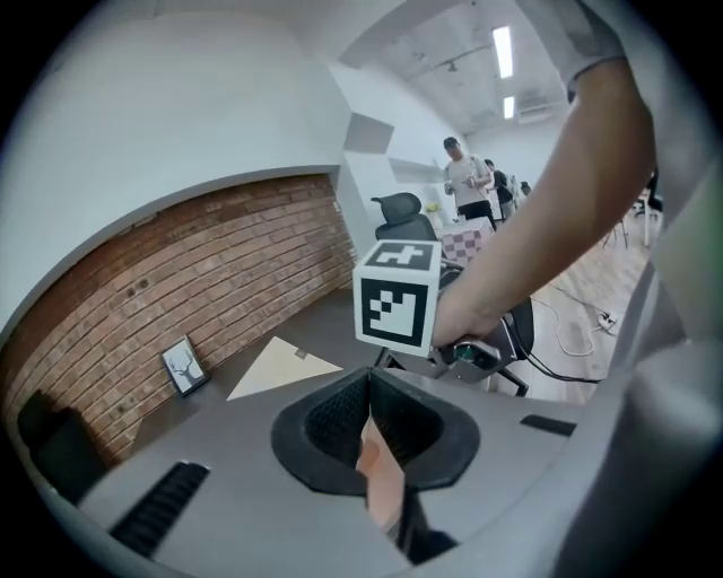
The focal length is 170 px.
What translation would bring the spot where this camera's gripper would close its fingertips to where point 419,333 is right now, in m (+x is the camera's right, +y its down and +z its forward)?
(0.032, -0.019, 0.010)

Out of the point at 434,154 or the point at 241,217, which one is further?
the point at 434,154

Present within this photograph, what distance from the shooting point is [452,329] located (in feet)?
0.46

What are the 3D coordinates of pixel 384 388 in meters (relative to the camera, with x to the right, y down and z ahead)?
(0.011, 0.058, 0.088)

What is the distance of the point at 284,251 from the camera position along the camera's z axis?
2.550ft

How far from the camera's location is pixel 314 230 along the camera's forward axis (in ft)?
2.90

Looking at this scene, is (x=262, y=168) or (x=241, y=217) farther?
(x=241, y=217)

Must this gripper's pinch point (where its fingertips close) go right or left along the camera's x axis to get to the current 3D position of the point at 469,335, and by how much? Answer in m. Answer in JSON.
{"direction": "right", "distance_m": 0.093}

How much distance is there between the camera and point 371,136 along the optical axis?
31.54 inches

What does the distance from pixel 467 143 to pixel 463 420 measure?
4128mm

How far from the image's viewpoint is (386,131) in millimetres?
838

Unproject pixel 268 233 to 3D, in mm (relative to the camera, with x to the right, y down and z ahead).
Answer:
(-457, -258, 722)

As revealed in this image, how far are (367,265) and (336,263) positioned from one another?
88.2cm

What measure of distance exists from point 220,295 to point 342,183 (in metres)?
0.84

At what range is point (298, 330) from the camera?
25.09 inches

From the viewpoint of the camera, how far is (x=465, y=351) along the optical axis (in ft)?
0.47

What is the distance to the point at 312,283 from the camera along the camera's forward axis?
0.88 m

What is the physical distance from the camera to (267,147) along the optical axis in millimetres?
558

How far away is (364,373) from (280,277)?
2.593ft

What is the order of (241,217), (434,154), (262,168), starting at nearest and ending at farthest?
(262,168) < (241,217) < (434,154)

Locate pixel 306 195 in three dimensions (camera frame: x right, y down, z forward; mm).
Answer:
(-321, -506, 843)

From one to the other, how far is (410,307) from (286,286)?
78.9 centimetres

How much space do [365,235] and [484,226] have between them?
102.6 cm

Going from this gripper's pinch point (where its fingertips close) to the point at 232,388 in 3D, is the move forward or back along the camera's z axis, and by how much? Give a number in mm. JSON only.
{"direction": "forward", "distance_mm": 286}

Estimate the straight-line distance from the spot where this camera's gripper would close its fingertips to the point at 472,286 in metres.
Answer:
0.10

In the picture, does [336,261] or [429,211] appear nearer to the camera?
[336,261]

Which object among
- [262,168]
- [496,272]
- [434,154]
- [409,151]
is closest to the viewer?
[496,272]
